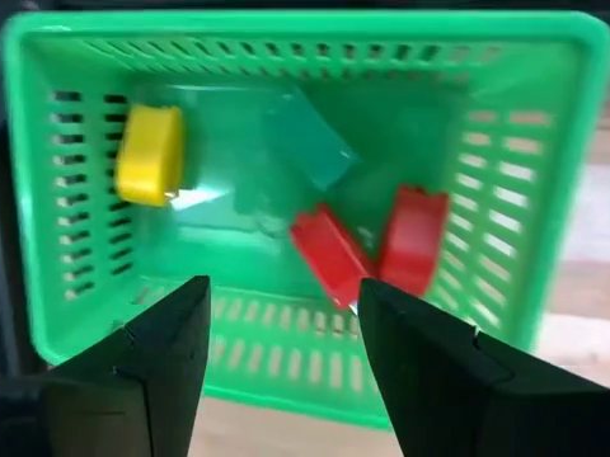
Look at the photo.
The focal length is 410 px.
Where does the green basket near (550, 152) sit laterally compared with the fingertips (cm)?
Right: 6.2 cm.
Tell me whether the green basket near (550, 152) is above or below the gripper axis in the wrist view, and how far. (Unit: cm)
Up: 4.0 cm.
